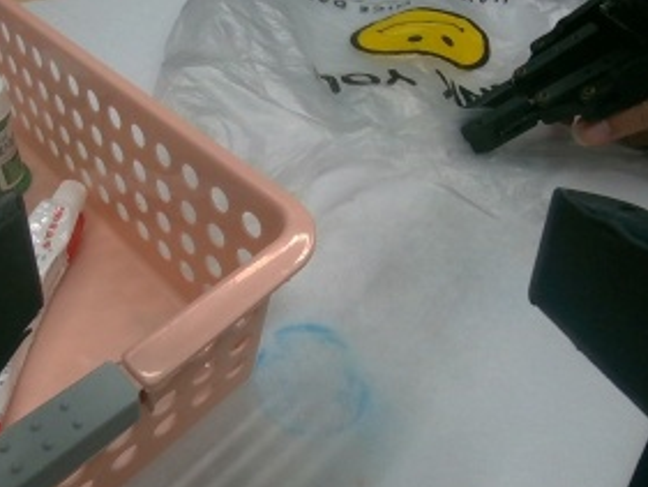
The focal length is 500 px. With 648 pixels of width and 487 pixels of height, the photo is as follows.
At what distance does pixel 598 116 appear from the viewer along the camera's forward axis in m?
0.297

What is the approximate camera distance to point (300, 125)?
0.317m

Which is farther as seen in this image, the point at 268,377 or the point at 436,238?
the point at 436,238

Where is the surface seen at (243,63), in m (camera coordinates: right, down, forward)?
(-0.060, -0.132, 0.360)

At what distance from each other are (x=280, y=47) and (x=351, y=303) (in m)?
0.239

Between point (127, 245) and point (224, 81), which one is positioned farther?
point (224, 81)

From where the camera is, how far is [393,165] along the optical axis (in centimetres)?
30.2

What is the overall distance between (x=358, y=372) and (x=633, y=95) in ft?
0.707

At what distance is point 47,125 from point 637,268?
239 millimetres

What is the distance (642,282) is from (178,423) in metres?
0.135

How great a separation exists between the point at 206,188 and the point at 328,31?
0.291m

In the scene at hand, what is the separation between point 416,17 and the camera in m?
0.432

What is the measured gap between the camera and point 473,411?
0.201m

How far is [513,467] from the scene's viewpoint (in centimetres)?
18.9

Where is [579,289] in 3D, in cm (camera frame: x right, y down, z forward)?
(3.9, 0.7, 8.2)

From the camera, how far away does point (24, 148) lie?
0.253 meters

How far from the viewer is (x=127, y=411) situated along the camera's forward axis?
94 millimetres

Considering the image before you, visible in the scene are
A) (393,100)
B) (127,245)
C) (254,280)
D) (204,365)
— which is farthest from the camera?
(393,100)

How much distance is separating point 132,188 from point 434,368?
0.143 meters

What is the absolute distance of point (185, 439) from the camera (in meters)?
0.168

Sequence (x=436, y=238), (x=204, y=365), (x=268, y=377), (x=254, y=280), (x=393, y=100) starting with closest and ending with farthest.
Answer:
(x=254, y=280) < (x=204, y=365) < (x=268, y=377) < (x=436, y=238) < (x=393, y=100)

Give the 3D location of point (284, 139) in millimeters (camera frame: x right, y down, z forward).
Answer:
(-25, -64, 305)

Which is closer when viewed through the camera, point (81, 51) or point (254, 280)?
point (254, 280)
